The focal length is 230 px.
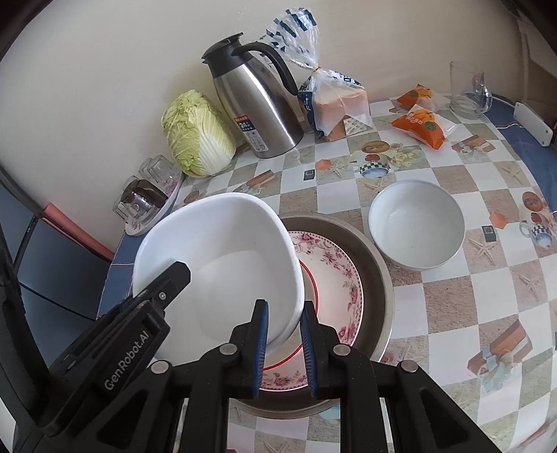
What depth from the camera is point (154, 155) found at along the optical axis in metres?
0.664

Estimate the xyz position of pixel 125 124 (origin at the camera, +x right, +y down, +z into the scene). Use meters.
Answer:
(-0.495, -0.348, 0.551)

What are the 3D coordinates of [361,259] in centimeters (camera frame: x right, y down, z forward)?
(8.5, 3.2, 21.8)

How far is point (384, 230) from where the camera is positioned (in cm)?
24.6

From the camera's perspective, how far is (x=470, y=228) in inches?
8.65

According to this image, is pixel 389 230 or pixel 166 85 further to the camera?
pixel 166 85

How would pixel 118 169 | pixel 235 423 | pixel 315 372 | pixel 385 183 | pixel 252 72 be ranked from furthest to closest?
1. pixel 118 169
2. pixel 252 72
3. pixel 385 183
4. pixel 235 423
5. pixel 315 372

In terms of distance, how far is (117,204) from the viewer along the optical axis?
0.581 metres

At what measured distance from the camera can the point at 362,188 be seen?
33.2cm

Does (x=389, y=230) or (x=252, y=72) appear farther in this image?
(x=252, y=72)

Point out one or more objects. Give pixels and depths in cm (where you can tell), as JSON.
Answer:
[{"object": "smaller round white bowl", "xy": [416, 224], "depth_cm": 24.1}, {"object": "red-rimmed white plate", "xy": [311, 282]}, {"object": "large white squarish bowl", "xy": [221, 253], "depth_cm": 18.5}, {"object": "glass mug", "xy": [469, 89]}, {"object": "steel basin", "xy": [376, 279], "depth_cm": 19.8}, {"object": "floral plate", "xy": [345, 282], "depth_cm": 22.4}]

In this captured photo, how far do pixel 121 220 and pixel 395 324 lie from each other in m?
1.288

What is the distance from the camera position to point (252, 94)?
14.78 inches

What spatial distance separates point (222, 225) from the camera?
0.164m

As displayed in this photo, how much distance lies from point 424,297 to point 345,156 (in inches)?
10.84

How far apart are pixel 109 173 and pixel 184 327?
35.97 inches

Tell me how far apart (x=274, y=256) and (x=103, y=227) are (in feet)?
4.766

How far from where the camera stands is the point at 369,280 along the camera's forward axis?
0.663 feet
